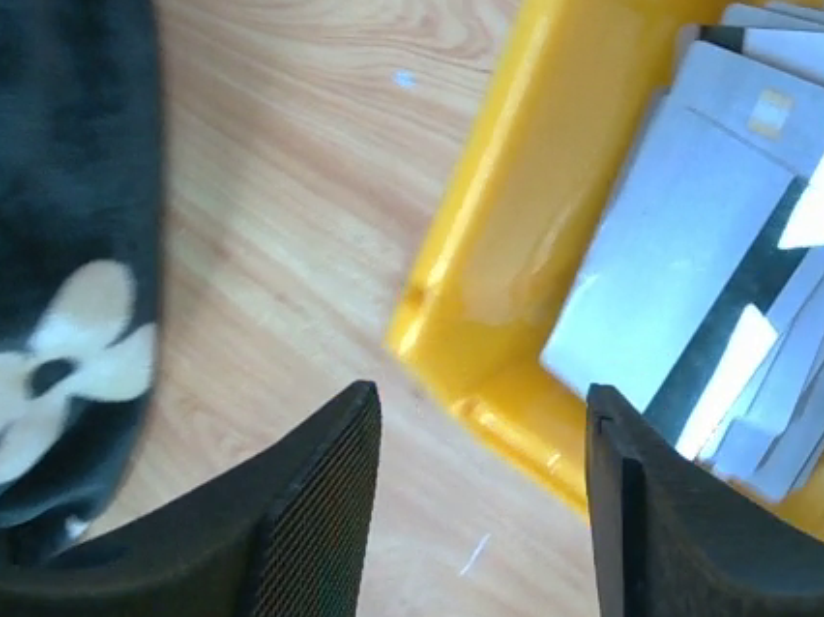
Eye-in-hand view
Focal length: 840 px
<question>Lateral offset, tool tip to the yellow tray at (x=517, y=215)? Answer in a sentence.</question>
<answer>In the left-right direction, the yellow tray at (x=517, y=215) is displaced from the claw by 0.006 metres to the right.</answer>
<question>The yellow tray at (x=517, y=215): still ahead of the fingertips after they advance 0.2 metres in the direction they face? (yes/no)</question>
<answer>no</answer>
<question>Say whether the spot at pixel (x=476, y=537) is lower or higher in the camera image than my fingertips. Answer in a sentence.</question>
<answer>In the camera image, the spot at pixel (x=476, y=537) appears lower than the fingertips.</answer>
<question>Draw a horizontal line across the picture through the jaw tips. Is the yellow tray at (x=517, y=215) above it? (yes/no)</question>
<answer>Yes.</answer>
